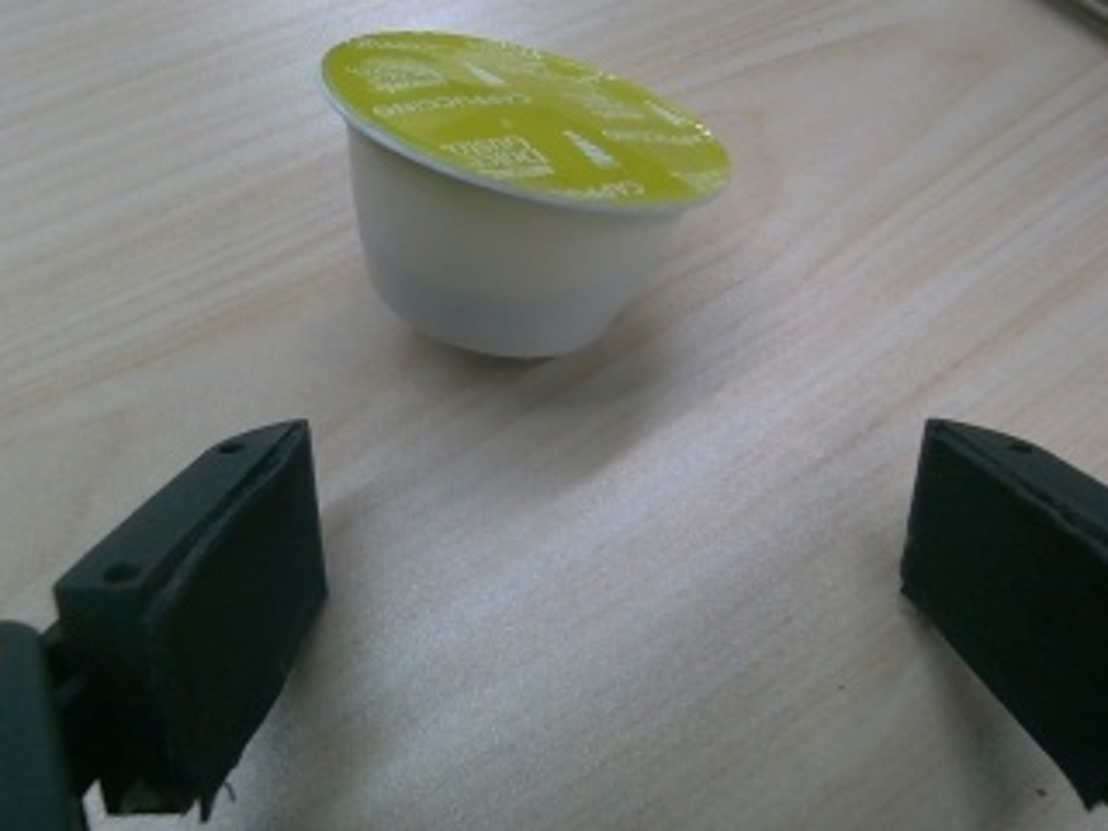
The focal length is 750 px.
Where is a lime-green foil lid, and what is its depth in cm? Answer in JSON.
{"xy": [496, 112], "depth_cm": 9.1}
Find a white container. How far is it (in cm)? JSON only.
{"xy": [521, 209], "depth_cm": 8.4}
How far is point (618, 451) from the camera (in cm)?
11.2
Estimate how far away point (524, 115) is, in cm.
9.2
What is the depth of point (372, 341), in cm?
12.1
